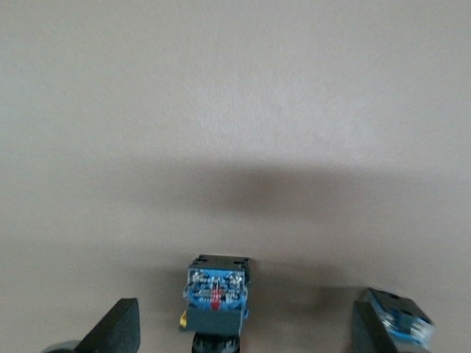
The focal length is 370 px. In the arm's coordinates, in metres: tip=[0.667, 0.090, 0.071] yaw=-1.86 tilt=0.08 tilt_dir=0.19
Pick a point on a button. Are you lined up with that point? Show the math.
Button: pixel (215, 326)
Where the gripper would land: (259, 265)
Offset right in the picture: about -0.024 m
Offset up in the picture: about -0.027 m
Picture right, in the arm's axes = (cos(yaw), sin(yaw)) = (cos(-1.86), sin(-1.86)) = (-0.285, -0.958)
Picture up, in the arm's axes = (-sin(yaw), cos(yaw)) = (0.958, -0.285)
Move = offset right * picture right + offset up * picture up = -0.024 * (-0.285, -0.958) + (-0.027) * (0.958, -0.285) = (-0.019, 0.031) m
Target = tip + move = (0.667, 0.090) + (-0.019, 0.031) = (0.648, 0.121) m
Length of the move = sqrt((-0.019)^2 + 0.031^2) = 0.036 m
Lined up (within 0.02 m)? 0.036 >= 0.02, so no
